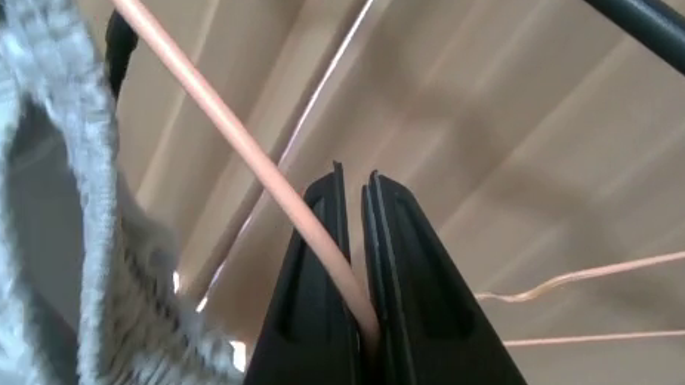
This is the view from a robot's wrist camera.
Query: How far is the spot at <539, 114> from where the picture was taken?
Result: 50.6 cm
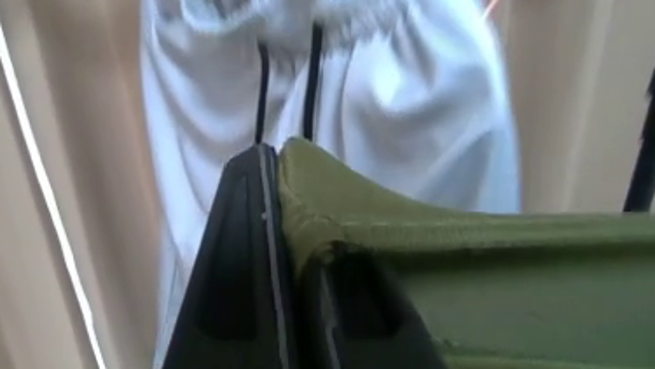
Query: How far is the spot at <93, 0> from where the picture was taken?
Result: 49.7 cm
